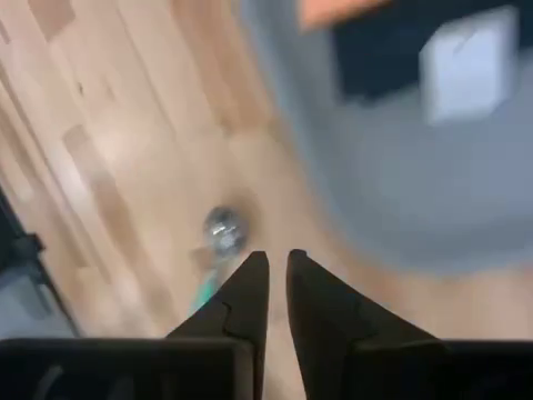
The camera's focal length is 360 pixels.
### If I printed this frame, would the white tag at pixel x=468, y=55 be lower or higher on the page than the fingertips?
higher

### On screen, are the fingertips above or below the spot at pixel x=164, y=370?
above

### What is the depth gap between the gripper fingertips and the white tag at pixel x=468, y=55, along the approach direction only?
100 millimetres

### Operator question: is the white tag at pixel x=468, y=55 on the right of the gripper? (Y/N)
Y

